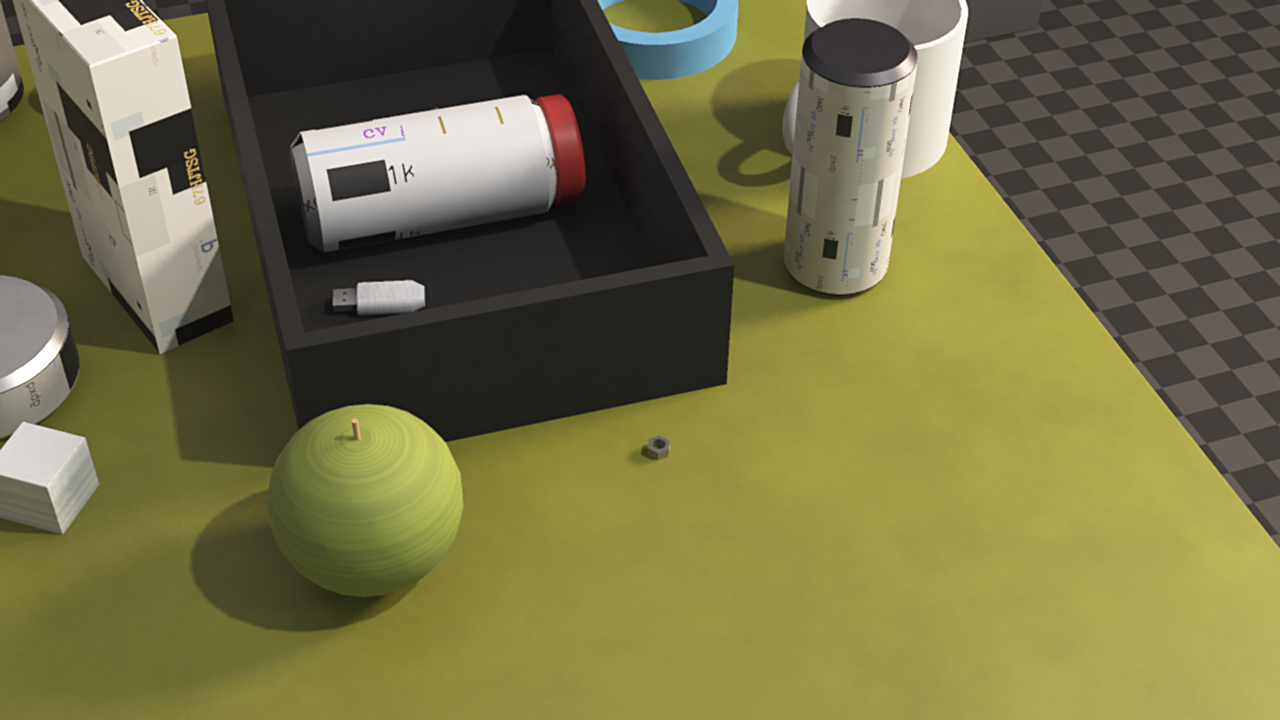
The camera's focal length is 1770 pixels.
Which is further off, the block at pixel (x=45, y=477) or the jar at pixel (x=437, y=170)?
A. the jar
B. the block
A.
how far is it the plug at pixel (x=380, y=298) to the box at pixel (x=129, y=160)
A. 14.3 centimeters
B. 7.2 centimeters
A.
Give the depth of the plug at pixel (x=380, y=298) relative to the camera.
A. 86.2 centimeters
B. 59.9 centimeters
A.
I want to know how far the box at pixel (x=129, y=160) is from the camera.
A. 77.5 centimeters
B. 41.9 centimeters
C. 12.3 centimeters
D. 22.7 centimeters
A.
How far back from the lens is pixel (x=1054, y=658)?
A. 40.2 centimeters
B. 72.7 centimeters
B.
